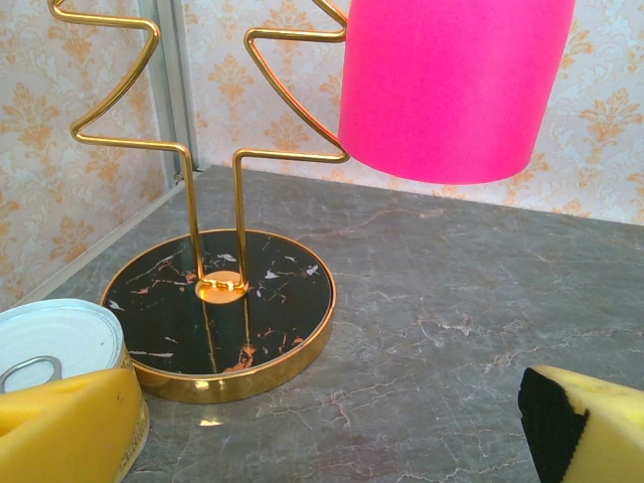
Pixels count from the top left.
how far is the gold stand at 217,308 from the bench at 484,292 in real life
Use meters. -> 0.204 m
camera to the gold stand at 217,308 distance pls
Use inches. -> 10.0 in
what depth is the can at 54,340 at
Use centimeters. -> 17.1 cm
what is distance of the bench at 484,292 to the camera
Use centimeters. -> 31.1 cm
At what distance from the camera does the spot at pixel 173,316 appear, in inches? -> 9.6 in
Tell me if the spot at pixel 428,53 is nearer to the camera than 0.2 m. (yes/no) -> Yes
